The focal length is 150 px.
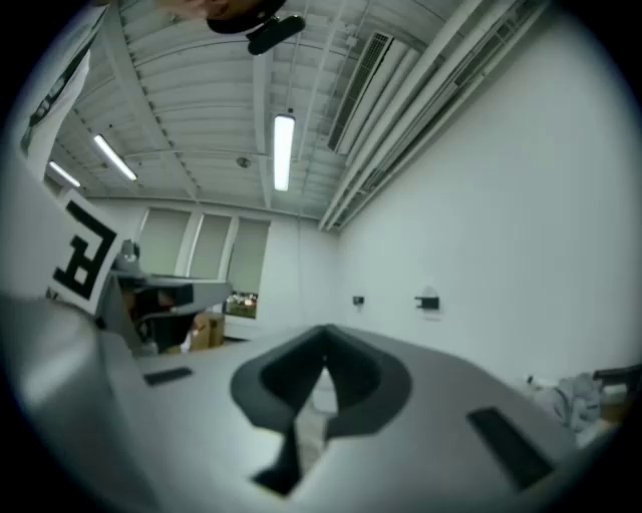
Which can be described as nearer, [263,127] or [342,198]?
[263,127]

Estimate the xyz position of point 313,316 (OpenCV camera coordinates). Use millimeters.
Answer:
(-215, 1284, 2831)

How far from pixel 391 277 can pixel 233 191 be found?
10.480 ft

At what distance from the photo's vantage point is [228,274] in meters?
2.772

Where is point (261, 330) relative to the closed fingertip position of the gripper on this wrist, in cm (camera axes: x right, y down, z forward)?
(-120.8, 147.2, 248.1)

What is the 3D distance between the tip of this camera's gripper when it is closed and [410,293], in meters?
1.398

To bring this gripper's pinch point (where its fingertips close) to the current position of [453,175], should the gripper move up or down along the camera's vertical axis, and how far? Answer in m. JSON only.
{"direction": "up", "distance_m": 0.637}

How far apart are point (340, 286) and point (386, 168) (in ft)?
7.166

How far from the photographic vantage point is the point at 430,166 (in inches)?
43.54

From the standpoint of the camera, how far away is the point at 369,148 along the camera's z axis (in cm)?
134.5

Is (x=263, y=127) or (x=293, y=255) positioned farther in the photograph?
(x=293, y=255)

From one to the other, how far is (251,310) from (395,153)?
3433mm

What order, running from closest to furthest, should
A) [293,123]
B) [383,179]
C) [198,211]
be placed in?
[293,123] → [383,179] → [198,211]

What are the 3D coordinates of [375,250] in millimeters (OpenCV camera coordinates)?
(669, -4, 1905)

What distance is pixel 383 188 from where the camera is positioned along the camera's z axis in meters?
1.876

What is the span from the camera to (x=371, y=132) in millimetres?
1197

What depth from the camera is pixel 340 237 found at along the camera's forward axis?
334.7cm

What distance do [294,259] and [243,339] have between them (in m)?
1.908

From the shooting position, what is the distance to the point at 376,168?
170.5 cm

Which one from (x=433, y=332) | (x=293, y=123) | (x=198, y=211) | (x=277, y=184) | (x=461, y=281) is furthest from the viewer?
(x=198, y=211)

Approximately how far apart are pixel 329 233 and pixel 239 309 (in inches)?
98.43

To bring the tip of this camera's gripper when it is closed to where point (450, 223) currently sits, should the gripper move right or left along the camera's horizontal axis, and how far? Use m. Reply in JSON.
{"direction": "right", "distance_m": 0.942}

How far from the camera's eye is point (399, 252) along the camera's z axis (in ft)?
4.758

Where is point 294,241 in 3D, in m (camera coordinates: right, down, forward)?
(-0.638, -0.199, 3.163)

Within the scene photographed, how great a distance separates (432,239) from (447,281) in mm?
355

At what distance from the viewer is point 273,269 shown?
2890mm

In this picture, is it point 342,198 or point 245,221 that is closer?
point 342,198
